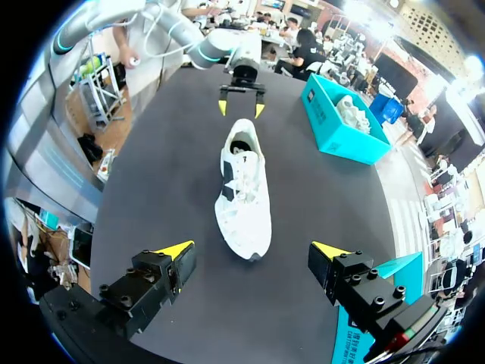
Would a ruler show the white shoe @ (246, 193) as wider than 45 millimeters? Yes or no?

yes

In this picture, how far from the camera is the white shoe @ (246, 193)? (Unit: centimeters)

about 29 centimeters

